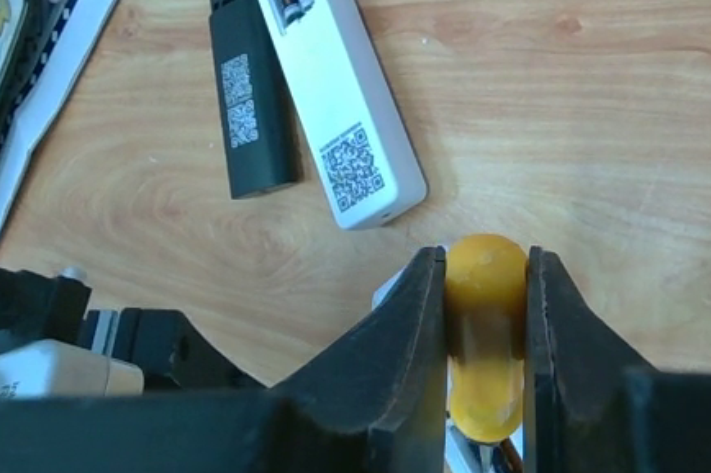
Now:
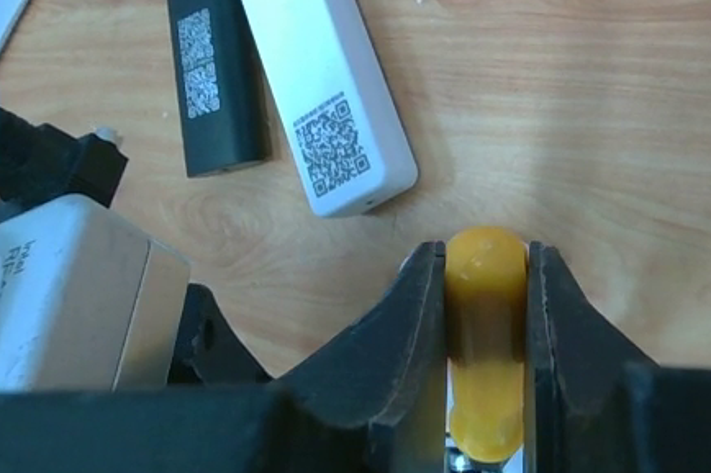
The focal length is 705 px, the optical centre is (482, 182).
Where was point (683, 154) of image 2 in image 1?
[646, 166]
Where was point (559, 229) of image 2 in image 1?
[547, 234]
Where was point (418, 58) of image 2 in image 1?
[425, 90]
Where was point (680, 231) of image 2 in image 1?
[645, 231]
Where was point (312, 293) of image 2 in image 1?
[340, 297]
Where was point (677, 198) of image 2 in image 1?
[642, 203]
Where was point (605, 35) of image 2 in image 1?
[578, 66]
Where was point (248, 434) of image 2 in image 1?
on the gripper
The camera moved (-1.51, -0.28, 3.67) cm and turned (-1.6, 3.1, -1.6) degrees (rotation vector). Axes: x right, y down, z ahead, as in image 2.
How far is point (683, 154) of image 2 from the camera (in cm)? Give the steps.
In image 1: (646, 166)
Lens distortion: small
Without the rotation = (646, 166) rotated by (1.6, -3.1, 1.6) degrees = (607, 151)
Shift in x = 607 − 683 = -76 px
Pixels from centre = 607 − 482 = 125 px
Depth = (focal length × move right − pixels from centre × move ahead) / shift = (705 × (-1.51) − 125 × 3.67) / (-76) = (-1064.55 − 458.75) / (-76) = -1523.3 / (-76) = 20.0 cm
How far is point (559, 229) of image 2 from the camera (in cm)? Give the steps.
In image 1: (547, 234)
Lens distortion: small
Without the rotation = (547, 234) rotated by (1.6, -3.1, 1.6) degrees = (507, 215)
Shift in x = 507 − 559 = -52 px
Pixels from centre = 507 − 482 = 25 px
Depth = (focal length × move right − pixels from centre × move ahead) / shift = (705 × (-1.51) − 25 × 3.67) / (-52) = (-1064.55 − 91.75) / (-52) = -1156.3 / (-52) = 22.2 cm
